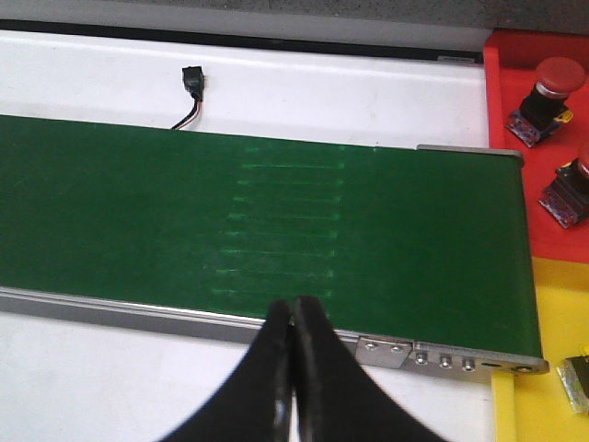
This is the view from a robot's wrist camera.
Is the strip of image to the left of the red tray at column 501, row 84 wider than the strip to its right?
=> yes
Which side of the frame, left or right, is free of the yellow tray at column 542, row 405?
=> left
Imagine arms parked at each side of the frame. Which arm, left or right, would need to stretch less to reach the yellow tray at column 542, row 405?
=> right
